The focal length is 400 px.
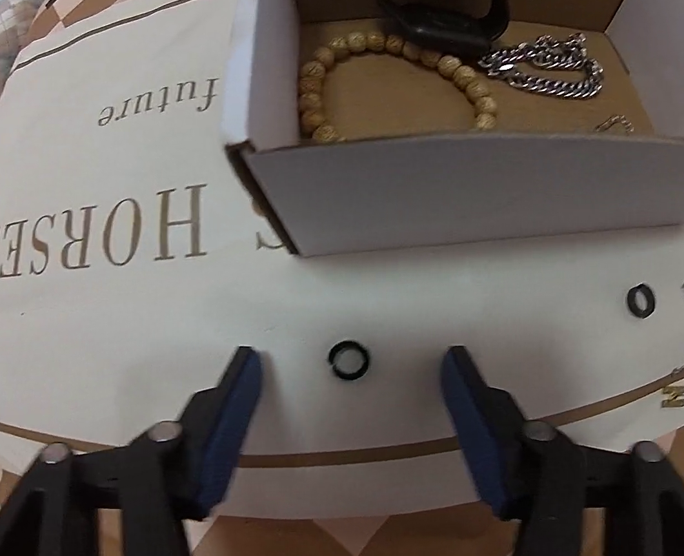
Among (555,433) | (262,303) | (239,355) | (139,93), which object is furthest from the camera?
(139,93)

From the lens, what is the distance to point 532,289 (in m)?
0.130

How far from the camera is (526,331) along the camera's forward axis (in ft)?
0.417

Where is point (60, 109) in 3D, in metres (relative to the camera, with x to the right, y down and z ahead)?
(-0.156, -0.089, 0.163)

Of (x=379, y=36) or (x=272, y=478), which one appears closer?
(x=272, y=478)

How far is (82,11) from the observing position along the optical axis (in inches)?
7.24

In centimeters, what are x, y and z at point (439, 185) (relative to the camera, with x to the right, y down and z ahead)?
(2.2, -2.1, 8.6)

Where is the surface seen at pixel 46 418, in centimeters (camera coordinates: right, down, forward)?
(-12.7, 6.3, 12.9)

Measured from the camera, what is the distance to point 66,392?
5.16 inches

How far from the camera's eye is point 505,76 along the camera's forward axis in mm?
147

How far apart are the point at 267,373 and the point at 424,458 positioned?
6.0cm

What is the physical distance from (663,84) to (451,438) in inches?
7.26

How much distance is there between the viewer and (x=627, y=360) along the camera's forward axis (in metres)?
0.122

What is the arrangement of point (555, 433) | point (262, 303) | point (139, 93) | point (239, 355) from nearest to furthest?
1. point (555, 433)
2. point (239, 355)
3. point (262, 303)
4. point (139, 93)

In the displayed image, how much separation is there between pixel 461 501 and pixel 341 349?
0.069 m

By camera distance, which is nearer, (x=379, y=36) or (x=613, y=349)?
(x=613, y=349)

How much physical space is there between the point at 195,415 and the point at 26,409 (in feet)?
0.397

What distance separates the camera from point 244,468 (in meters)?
0.123

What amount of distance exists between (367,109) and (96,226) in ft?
0.409

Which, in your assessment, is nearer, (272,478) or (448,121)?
(272,478)

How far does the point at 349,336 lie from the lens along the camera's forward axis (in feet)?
0.430

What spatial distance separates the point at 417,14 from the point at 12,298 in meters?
0.225

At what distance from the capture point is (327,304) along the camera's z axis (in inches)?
5.26
